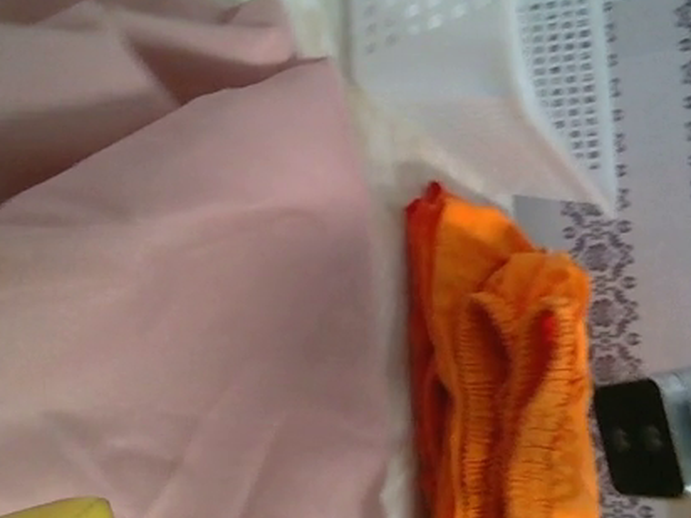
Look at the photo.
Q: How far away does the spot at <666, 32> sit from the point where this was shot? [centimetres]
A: 66.7
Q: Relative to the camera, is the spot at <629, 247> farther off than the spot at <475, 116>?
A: Yep.
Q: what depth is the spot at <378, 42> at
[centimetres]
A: 35.0
